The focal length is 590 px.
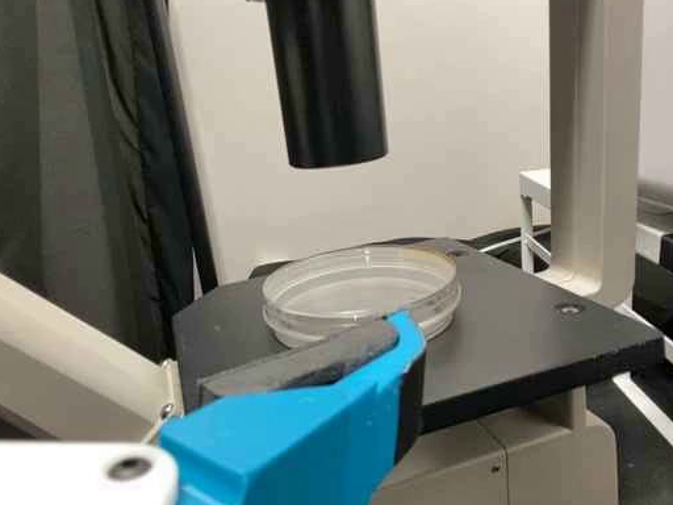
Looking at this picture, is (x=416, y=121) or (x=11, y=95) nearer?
(x=11, y=95)

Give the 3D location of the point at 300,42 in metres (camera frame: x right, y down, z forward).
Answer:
(-0.014, -0.081, 0.230)

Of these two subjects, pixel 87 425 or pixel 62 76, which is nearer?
pixel 87 425

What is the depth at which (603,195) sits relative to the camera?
294 mm

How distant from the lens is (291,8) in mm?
226

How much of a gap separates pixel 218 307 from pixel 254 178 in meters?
0.76

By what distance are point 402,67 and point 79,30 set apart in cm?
51.2

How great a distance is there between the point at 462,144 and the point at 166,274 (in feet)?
1.87

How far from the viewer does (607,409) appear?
0.50 meters

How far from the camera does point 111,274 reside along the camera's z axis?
2.904 ft

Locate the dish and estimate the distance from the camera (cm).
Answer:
(359, 287), 28.9 cm

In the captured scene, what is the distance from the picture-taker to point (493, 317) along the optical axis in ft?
0.89

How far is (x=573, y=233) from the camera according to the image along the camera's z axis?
32.3cm

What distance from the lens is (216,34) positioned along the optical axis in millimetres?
988

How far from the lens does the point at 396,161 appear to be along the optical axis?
105.5cm

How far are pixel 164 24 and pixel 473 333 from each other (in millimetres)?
854

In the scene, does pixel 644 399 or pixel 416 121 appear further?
pixel 416 121

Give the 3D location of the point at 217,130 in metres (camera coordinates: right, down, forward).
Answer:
(-0.207, -0.212, 1.029)
